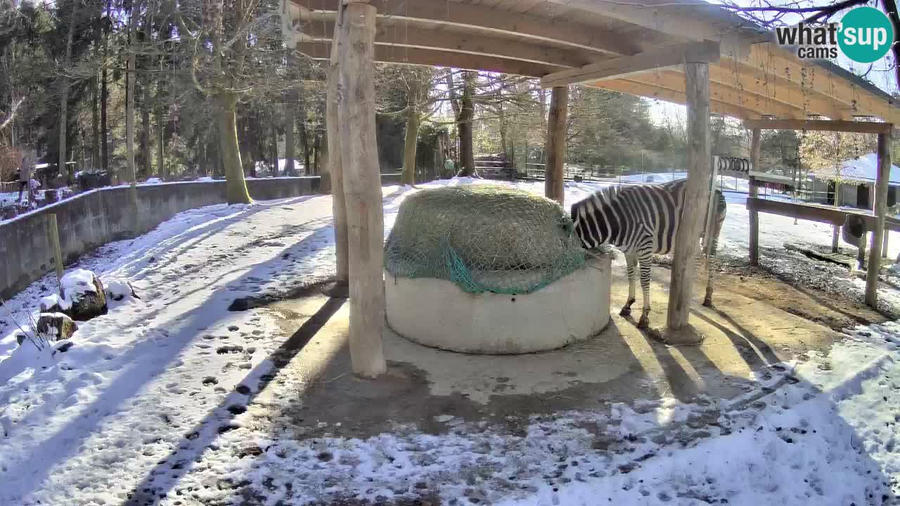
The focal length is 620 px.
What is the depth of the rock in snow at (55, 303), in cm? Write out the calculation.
Edges: (39, 303), (71, 304)
Real size ≈ 33.3 cm
Apparent size = √((71 - 39)² + (304 - 303)²) = 32 px
Distance from the camera = focal length · real size / apparent size = 620 · 33.3 / 32 = 645.2 cm
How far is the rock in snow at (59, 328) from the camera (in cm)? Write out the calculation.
Edges: (35, 327), (77, 327)
Real size ≈ 39.6 cm
Apparent size = 77 - 35 = 42 px
Distance from the camera = focal length · real size / apparent size = 620 · 39.6 / 42 = 584.6 cm
